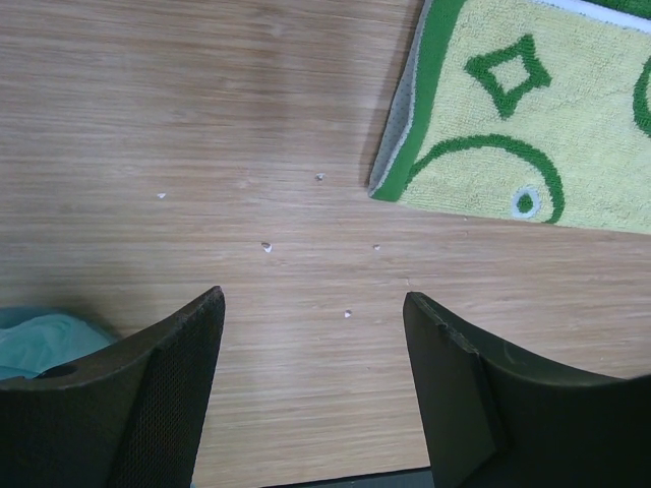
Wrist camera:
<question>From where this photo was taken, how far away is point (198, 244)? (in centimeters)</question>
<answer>Point (198, 244) sits about 22.1 cm away.</answer>
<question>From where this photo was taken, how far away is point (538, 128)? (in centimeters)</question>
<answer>Point (538, 128) sits about 21.1 cm away.</answer>
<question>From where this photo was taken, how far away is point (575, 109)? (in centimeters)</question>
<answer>Point (575, 109) sits about 20.9 cm away.</answer>
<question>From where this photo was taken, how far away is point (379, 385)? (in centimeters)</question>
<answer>Point (379, 385) sits about 31.8 cm away.</answer>
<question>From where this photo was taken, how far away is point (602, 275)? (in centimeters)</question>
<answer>Point (602, 275) sits about 29.4 cm away.</answer>
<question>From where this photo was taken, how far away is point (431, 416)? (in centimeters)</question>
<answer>Point (431, 416) sits about 11.4 cm away.</answer>
